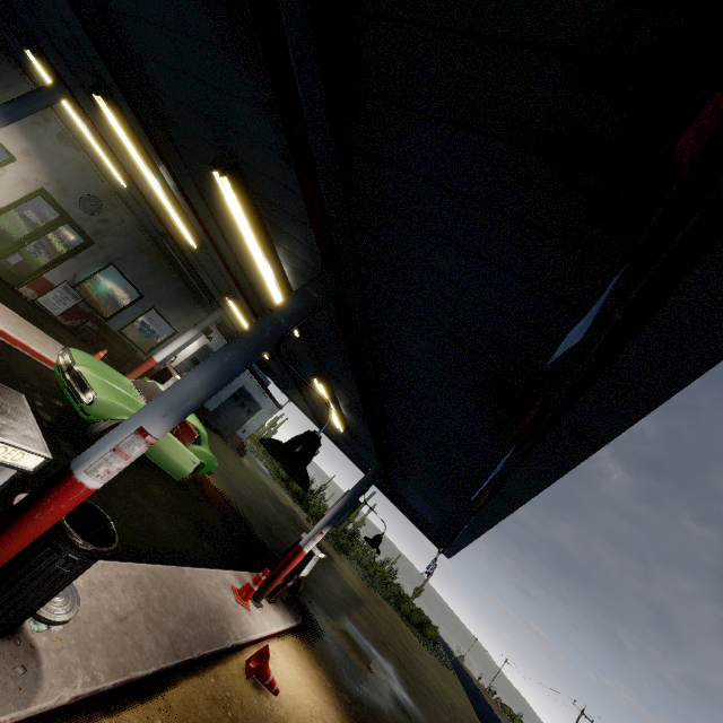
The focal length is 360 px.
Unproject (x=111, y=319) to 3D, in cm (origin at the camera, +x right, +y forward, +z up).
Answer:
(-920, 1329, 156)

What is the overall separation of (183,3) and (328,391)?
6363 millimetres

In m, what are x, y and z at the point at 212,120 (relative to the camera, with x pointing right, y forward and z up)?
(-1.46, 3.54, 2.37)

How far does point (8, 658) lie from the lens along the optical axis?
2795 mm

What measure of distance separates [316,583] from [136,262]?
1427 centimetres

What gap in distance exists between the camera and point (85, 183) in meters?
10.5

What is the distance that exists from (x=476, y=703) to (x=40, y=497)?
4766 centimetres

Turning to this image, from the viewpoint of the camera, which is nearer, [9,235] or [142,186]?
[142,186]

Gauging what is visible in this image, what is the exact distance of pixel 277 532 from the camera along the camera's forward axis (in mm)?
15883

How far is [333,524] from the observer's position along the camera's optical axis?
26.8 feet

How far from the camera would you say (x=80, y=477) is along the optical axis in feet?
8.43

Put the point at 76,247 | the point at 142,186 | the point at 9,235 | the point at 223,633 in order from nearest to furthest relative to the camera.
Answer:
the point at 223,633, the point at 142,186, the point at 9,235, the point at 76,247

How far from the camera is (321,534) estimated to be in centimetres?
802

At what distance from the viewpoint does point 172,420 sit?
9.23 ft

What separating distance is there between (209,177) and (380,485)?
33.2ft

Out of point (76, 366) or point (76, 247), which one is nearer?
point (76, 366)

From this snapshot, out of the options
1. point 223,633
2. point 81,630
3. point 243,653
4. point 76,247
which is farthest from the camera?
point 76,247

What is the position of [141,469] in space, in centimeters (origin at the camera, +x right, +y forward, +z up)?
(-514, 845, -252)

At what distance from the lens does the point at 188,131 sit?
4.22 m

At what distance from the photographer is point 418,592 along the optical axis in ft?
220

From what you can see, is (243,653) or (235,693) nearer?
(235,693)

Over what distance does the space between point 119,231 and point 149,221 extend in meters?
0.97

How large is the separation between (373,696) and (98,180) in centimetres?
1668
